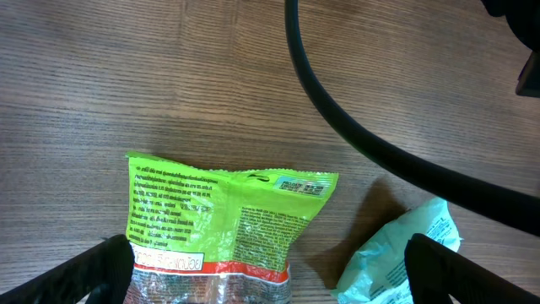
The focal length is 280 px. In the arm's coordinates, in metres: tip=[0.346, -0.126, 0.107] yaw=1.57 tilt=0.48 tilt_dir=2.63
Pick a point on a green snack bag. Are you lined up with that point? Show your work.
Green snack bag: at (218, 220)
Where the gripper would land: (235, 197)
Gap right in the picture ≈ -0.012 m
Gap up in the picture ≈ -0.014 m
Picture right, in the arm's axes = (cos(yaw), sin(yaw)) = (cos(1.57), sin(1.57)) = (0.001, 1.000)
Picture up, in the arm's axes = (-sin(yaw), cos(yaw)) = (-1.000, 0.001)
Move = gap right × picture right + gap up × picture up = -0.012 × (0.001, 1.000) + (-0.014) × (-1.000, 0.001) = (0.014, -0.012) m
New position = tip + move = (0.346, -0.126) + (0.014, -0.012) = (0.360, -0.138) m
Length of the move = √(0.014² + (-0.012)²) = 0.018 m
Lined up (within 0.02 m)? 0.018 < 0.02, so yes
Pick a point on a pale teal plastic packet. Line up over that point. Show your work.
Pale teal plastic packet: at (374, 282)
Where the gripper would land: (235, 197)
Gap right in the picture ≈ 0.109 m
Gap up in the picture ≈ -0.071 m
Picture right, in the arm's axes = (cos(yaw), sin(yaw)) = (cos(1.57), sin(1.57)) = (0.001, 1.000)
Picture up, in the arm's axes = (-sin(yaw), cos(yaw)) = (-1.000, 0.001)
Move = gap right × picture right + gap up × picture up = 0.109 × (0.001, 1.000) + (-0.071) × (-1.000, 0.001) = (0.071, 0.109) m
New position = tip + move = (0.346, -0.126) + (0.071, 0.109) = (0.417, -0.017) m
Length of the move = √(0.071² + 0.109²) = 0.130 m
Lined up before the move (within 0.02 m)? 0.130 ≥ 0.02, so no
